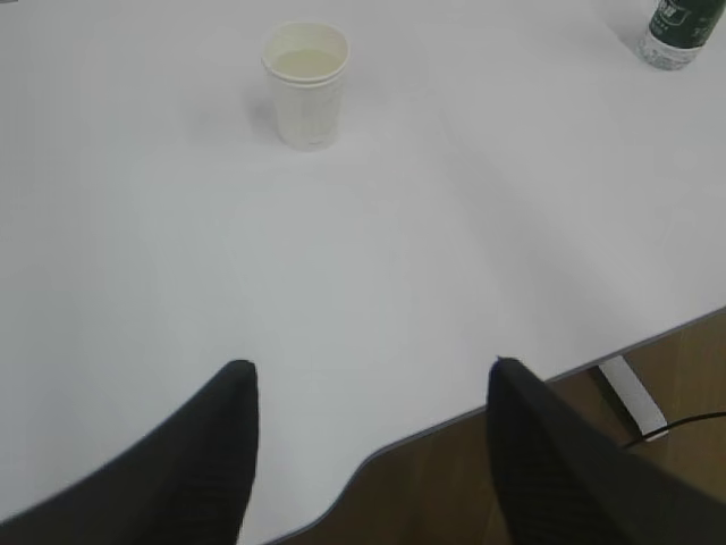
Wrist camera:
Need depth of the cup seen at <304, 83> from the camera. 43.2 centimeters
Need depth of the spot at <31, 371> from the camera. 37.5 centimeters
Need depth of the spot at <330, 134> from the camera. 49.6 centimeters
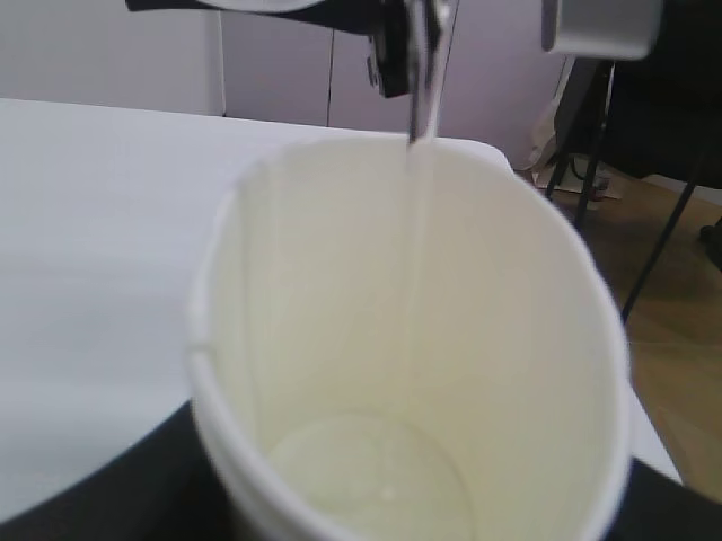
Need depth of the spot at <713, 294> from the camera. 153.8 centimeters
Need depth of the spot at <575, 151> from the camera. 144.3 centimeters
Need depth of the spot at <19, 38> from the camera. 70.1 centimeters
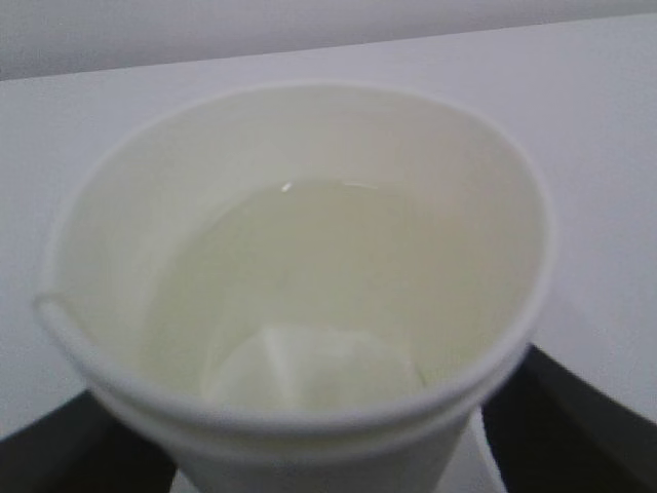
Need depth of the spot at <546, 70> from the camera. 30.3 centimeters
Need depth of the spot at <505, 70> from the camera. 30.5 centimeters
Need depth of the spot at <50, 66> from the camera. 34.3 centimeters
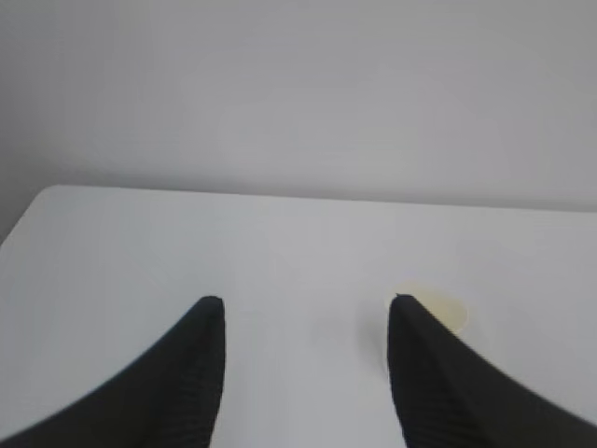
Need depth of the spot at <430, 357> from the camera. 9.0 centimeters
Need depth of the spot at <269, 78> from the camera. 59.0 centimeters
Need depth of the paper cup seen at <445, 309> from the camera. 44.2 centimeters
